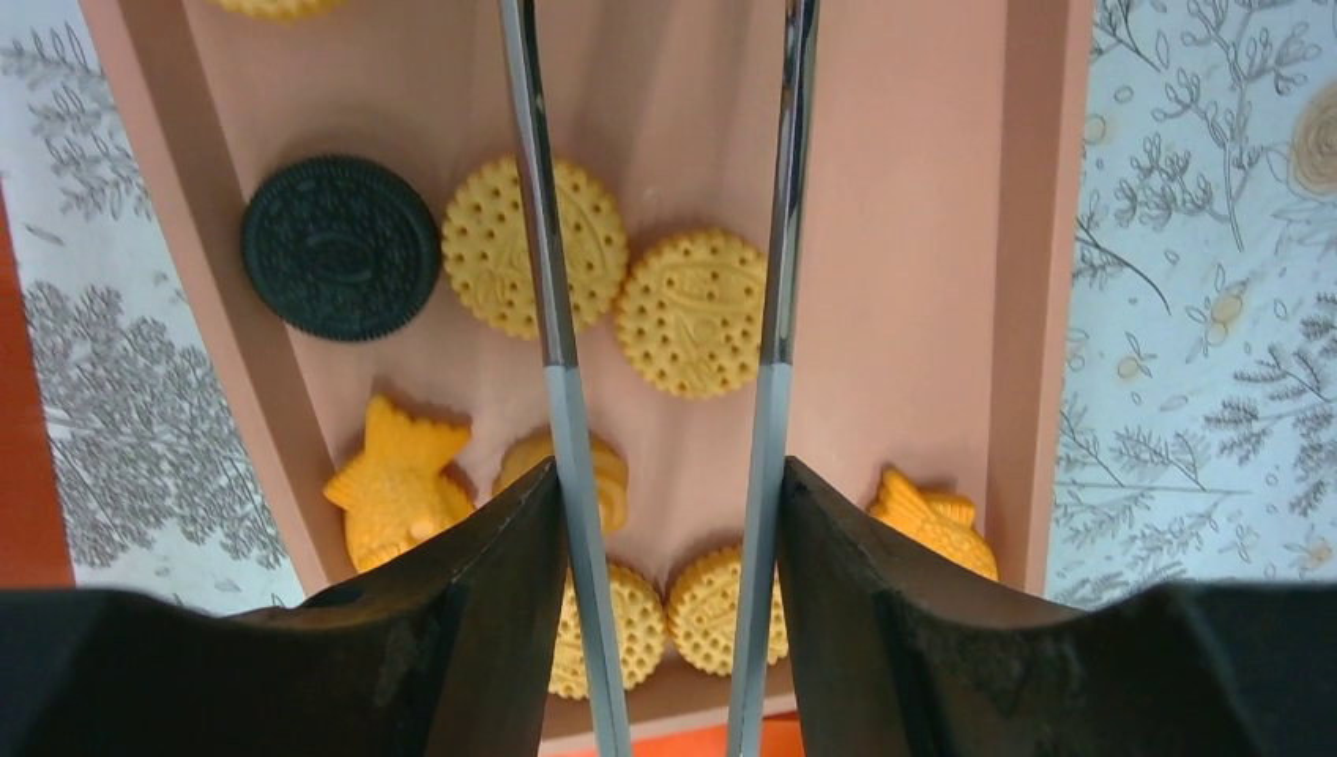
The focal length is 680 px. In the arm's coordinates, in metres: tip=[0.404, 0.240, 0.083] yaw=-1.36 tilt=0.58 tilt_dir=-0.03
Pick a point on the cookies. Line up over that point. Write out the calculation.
Cookies: pixel (691, 313)
Going straight down, the gripper lands at: (642, 388)
Error right in the image ≈ 0.012 m
Error up in the image ≈ 0.025 m
Image right, in the arm's axes = (cos(yaw), sin(yaw)) = (cos(-1.36), sin(-1.36)) = (0.209, -0.978)
Image up, in the arm's axes = (-sin(yaw), cos(yaw)) = (0.978, 0.209)
Move = error right · image right + error up · image up = 0.012 · (0.209, -0.978) + 0.025 · (0.978, 0.209) = (0.027, -0.007) m
New position = tip + move = (0.404, 0.240) + (0.027, -0.007) = (0.431, 0.233) m
Distance to move = √(0.027² + (-0.007)²) = 0.028 m
Lined up to begin with (within 0.02 m)? 0.028 ≥ 0.02, so no
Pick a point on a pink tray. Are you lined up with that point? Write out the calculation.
Pink tray: pixel (1042, 237)
Going straight down, the gripper lands at: (642, 388)
Error right in the image ≈ 0.113 m
Error up in the image ≈ 0.044 m
Image right, in the arm's axes = (cos(yaw), sin(yaw)) = (cos(-1.36), sin(-1.36)) = (0.209, -0.978)
Image up, in the arm's axes = (-sin(yaw), cos(yaw)) = (0.978, 0.209)
Move = error right · image right + error up · image up = 0.113 · (0.209, -0.978) + 0.044 · (0.978, 0.209) = (0.067, -0.101) m
New position = tip + move = (0.404, 0.240) + (0.067, -0.101) = (0.471, 0.139) m
Distance to move = √(0.067² + (-0.101)²) = 0.121 m
Lined up (within 0.02 m)? 0.121 ≥ 0.02, so no
